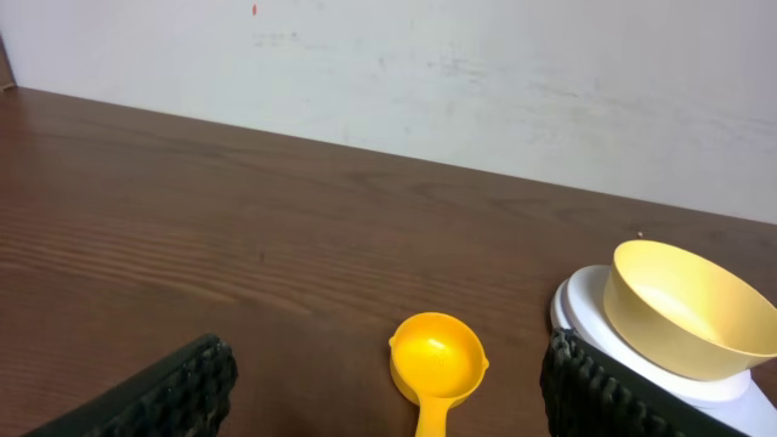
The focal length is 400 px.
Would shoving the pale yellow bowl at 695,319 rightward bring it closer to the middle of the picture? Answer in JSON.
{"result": "no"}

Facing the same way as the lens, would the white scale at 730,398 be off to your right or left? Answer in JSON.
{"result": "right"}

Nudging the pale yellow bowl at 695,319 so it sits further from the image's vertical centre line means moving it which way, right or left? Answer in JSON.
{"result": "right"}

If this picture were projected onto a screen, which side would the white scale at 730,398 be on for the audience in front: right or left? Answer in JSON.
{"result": "right"}

